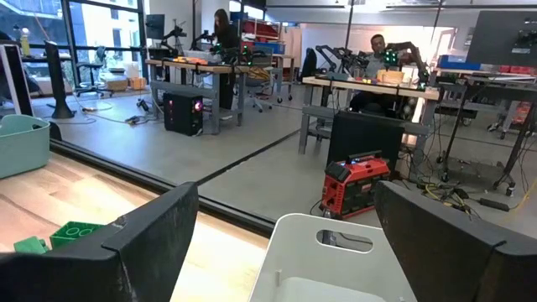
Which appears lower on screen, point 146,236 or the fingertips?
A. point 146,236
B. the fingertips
A.
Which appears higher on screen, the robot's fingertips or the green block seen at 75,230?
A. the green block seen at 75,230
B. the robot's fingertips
B.
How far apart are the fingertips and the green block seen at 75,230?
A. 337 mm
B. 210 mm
A.
